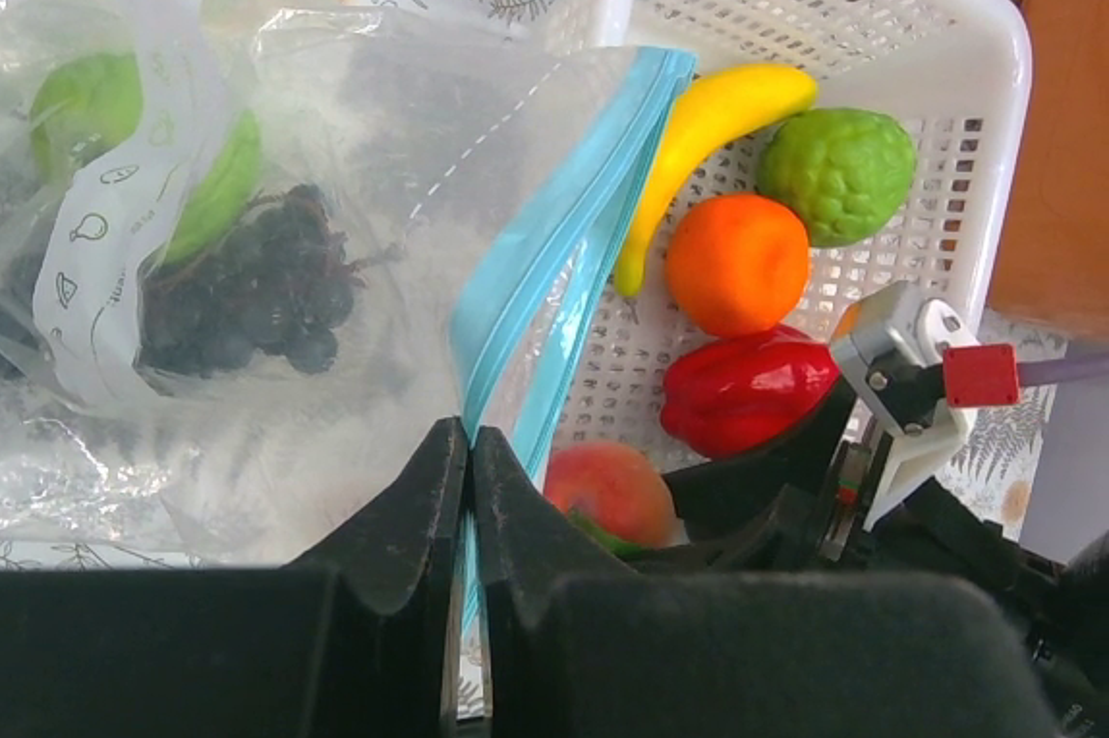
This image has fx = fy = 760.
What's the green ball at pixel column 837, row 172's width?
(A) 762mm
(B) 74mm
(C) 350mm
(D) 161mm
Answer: B
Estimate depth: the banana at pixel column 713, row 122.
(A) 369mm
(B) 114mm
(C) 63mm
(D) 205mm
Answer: A
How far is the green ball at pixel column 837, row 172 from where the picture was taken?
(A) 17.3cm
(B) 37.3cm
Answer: B
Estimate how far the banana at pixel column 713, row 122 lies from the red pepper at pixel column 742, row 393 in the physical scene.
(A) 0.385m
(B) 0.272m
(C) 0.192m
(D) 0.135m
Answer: D
